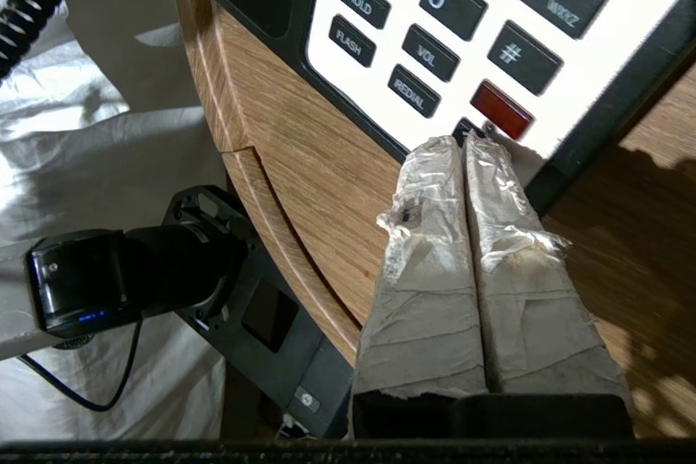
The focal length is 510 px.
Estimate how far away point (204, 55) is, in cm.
21.1
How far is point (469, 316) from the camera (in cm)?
7.8
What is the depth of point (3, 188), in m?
0.53
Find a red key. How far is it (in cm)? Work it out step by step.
Location: (502, 110)
Opposite edges: (476, 91), (525, 131)
Apparent span = √((525 − 476)² + (131 − 91)²) = 63 px
Real span ≈ 1.5 cm
Distance = focal length × real span ÷ apparent span = 510 × 1.5 ÷ 63 = 12.1 cm
